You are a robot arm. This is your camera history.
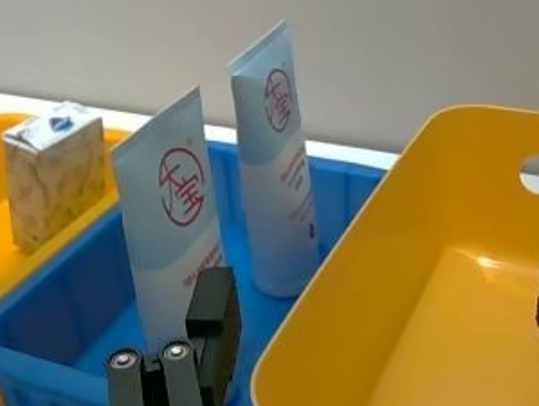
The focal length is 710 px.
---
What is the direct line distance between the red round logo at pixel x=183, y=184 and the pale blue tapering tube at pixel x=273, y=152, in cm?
8.8
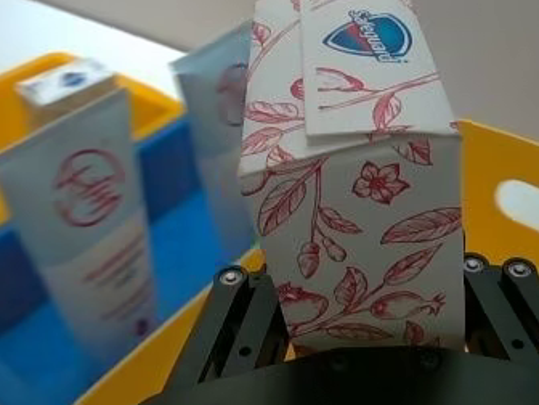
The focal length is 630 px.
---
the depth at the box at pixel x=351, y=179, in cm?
10.5
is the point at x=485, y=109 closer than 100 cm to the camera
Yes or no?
yes
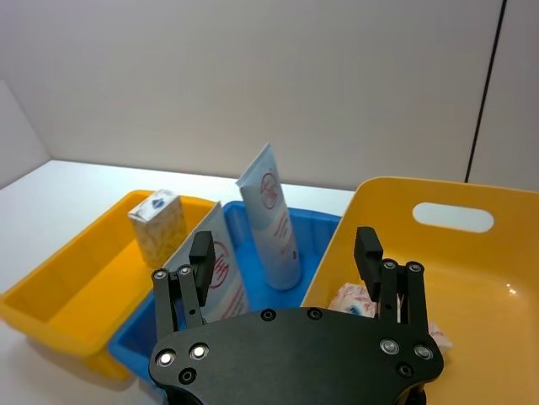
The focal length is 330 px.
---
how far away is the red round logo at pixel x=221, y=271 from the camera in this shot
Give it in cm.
26.8
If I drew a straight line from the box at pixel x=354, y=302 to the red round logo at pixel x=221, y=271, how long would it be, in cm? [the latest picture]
11.8
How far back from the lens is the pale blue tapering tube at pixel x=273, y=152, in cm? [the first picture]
41.2
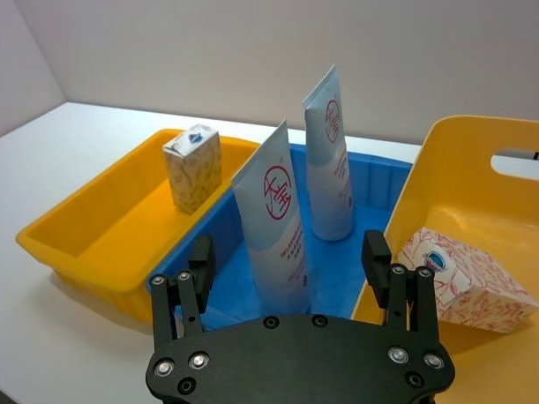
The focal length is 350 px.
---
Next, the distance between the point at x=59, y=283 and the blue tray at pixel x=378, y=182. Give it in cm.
37.7
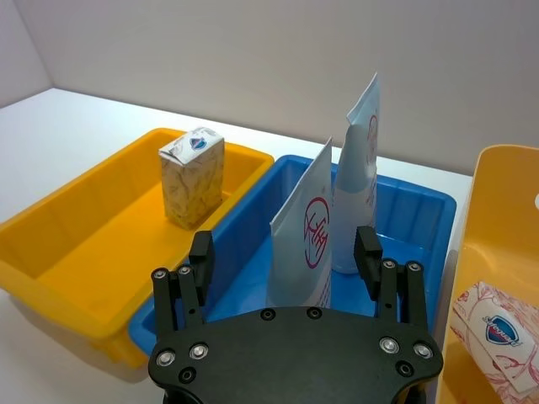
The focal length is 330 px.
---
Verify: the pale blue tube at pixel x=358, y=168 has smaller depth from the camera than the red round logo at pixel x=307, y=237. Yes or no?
no
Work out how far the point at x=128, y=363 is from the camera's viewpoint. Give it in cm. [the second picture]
26.5
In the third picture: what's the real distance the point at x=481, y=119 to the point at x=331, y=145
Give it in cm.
19.7
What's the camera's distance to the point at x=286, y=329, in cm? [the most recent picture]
11.3
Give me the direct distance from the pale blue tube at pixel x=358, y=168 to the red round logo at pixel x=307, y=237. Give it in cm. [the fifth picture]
8.2
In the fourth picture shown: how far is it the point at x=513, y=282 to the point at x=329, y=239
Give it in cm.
16.6
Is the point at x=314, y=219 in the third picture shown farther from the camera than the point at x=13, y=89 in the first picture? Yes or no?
no
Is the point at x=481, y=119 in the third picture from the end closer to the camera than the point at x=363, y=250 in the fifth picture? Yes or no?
no
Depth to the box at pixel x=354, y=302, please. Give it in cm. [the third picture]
28.6
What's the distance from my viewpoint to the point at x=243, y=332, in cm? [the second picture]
14.3
